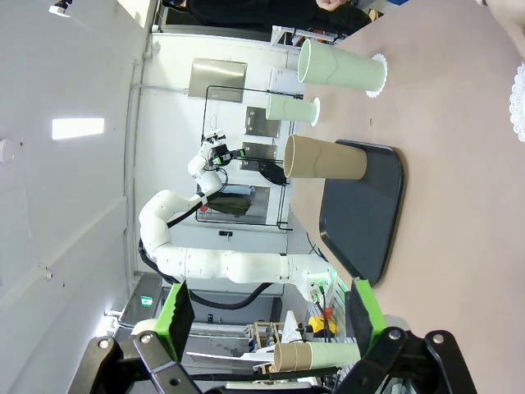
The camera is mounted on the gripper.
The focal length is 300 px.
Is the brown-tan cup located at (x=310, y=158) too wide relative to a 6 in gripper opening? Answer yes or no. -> No
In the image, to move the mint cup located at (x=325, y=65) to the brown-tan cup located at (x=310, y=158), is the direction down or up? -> Down
